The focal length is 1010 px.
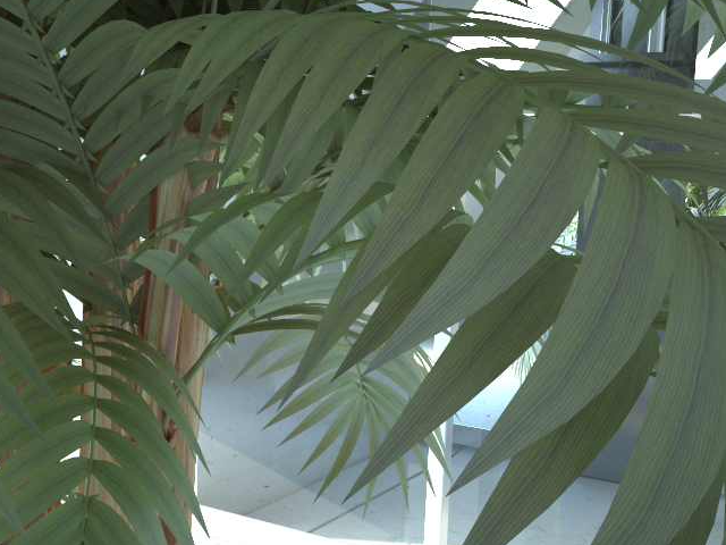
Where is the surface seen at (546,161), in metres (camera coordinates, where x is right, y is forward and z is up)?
(0.04, 0.21, 0.02)

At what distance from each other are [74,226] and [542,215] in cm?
36

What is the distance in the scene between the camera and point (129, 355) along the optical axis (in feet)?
1.57

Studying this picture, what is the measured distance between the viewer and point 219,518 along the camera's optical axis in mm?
2053

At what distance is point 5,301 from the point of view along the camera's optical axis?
0.54 metres

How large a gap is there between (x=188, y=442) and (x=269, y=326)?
155 millimetres

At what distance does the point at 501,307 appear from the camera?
24 centimetres

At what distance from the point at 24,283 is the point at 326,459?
5.16ft

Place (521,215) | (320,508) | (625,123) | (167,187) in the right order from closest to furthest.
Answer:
(521,215) → (625,123) → (167,187) → (320,508)

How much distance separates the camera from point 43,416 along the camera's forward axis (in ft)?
1.36

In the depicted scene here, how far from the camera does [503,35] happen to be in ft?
0.95

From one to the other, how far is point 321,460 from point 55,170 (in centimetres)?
150

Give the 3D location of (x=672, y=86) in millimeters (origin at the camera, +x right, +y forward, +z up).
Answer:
(79, 261, 47)

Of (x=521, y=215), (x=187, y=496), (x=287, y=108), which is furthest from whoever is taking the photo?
(x=287, y=108)

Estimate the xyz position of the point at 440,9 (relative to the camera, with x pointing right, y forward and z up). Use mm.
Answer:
(26, 334, 87)

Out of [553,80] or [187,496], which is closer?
[553,80]

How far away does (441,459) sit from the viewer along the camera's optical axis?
2.71ft

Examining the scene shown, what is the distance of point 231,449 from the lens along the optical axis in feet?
6.67

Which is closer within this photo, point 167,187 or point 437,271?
point 437,271

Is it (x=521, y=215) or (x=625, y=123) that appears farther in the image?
(x=625, y=123)

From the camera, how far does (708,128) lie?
0.24 meters

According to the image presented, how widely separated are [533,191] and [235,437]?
1.88 metres

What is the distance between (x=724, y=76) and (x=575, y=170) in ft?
1.58
